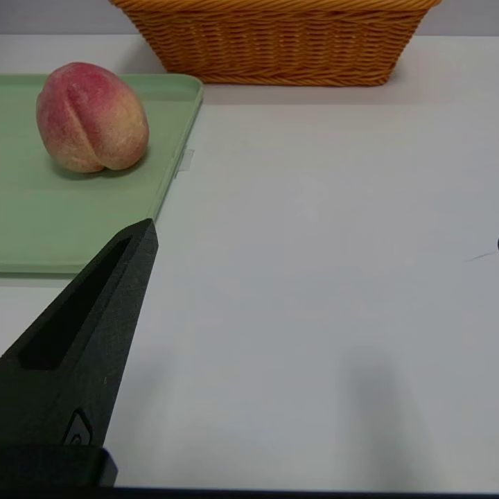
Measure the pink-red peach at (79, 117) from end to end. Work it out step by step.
Physical span ≈ 7.1 cm
Opposite edges: (35, 117), (147, 117)
Span in the image = 147 - 35 = 112 px
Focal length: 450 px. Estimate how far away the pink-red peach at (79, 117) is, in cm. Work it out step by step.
Distance = focal length × physical span / span in the image = 450 × 7.1 / 112 = 28.5 cm
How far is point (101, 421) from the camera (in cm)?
8.4
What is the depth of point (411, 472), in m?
0.178
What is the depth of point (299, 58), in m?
0.426
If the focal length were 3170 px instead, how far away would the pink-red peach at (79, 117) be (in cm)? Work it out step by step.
Distance = focal length × physical span / span in the image = 3170 × 7.1 / 112 = 201.0 cm
